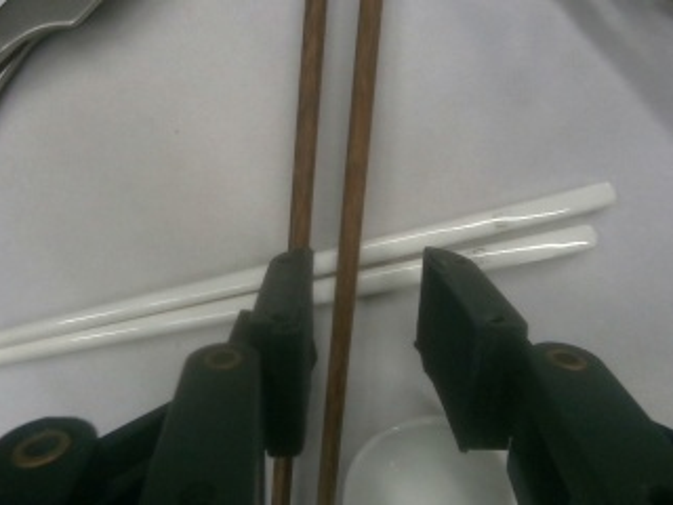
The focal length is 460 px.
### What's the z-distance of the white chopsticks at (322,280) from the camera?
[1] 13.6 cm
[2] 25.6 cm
[1]

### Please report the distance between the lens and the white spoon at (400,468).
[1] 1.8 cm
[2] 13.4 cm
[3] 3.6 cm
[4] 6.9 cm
[2]

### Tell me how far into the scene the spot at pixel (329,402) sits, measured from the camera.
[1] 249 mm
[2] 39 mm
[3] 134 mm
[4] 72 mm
[3]

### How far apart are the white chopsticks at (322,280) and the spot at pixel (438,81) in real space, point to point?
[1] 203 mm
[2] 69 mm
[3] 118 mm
[2]

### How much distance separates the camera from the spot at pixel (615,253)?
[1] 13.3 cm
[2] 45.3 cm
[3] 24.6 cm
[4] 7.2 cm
[1]

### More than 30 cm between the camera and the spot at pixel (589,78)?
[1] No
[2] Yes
[1]

